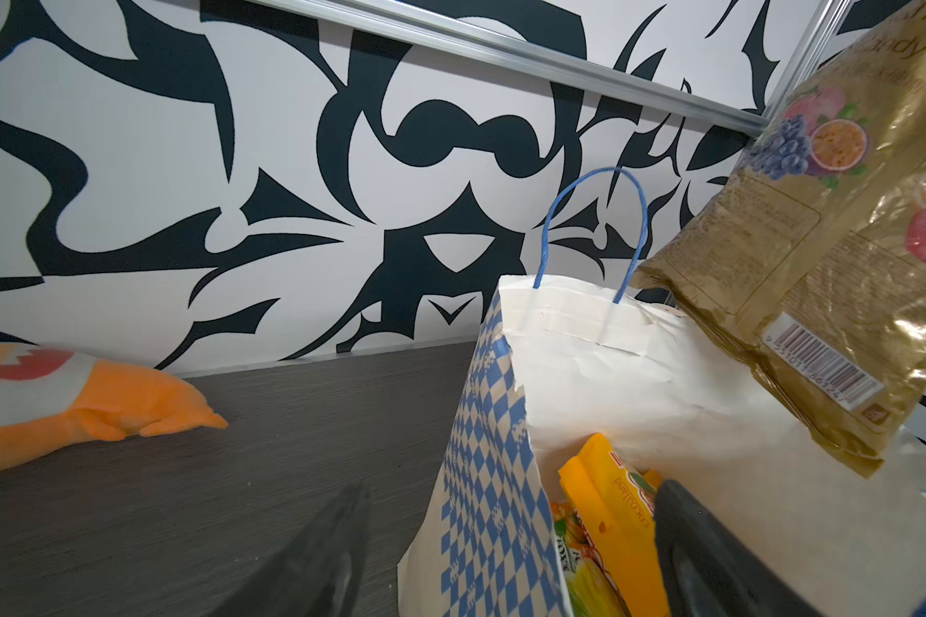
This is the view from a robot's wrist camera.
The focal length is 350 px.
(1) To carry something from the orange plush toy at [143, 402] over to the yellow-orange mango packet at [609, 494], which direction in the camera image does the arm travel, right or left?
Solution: Right
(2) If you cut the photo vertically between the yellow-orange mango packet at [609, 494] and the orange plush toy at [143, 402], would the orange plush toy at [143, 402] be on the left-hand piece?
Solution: Yes
